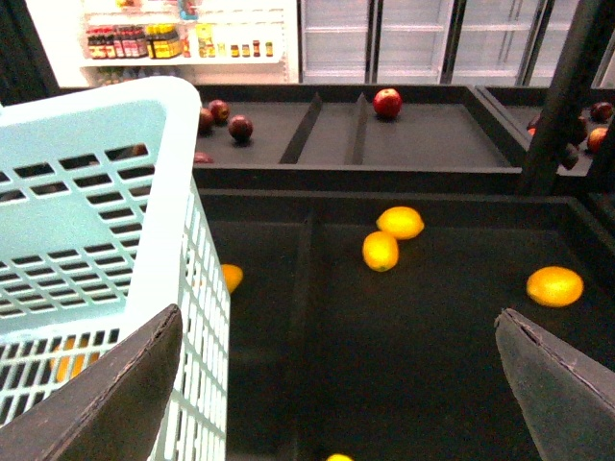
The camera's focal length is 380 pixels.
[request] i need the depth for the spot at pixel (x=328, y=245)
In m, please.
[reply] 0.781 m
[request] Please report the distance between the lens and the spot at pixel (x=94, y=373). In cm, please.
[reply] 7.3 cm
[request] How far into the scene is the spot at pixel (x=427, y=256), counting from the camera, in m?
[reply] 0.759 m
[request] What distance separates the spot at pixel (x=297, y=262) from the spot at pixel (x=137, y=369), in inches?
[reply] 24.8 in
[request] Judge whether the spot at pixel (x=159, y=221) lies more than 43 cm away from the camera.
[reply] no
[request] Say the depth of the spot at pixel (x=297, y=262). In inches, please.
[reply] 27.9 in
